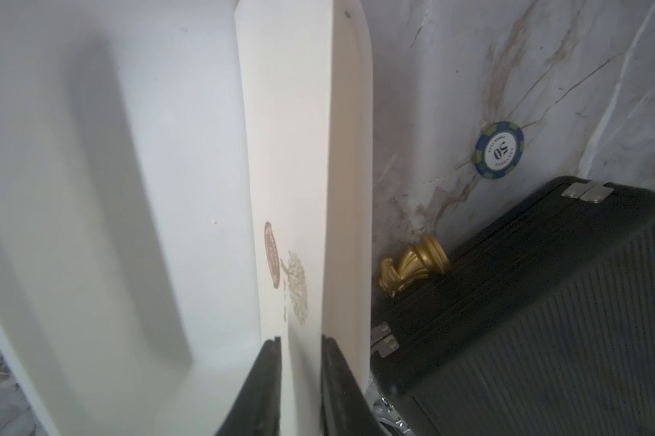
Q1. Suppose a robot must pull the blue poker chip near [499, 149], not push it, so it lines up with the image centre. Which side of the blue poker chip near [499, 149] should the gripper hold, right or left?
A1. left

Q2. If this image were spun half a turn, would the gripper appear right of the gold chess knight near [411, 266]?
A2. yes

